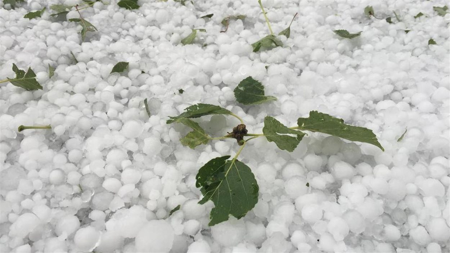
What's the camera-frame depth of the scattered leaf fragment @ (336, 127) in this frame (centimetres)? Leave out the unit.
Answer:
44.3
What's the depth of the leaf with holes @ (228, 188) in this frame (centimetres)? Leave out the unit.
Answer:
42.2
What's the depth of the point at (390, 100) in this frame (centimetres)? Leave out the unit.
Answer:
52.5
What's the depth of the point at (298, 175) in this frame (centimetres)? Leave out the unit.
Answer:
44.5
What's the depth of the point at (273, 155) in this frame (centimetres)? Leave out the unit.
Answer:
46.2
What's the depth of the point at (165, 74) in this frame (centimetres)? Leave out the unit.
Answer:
56.1
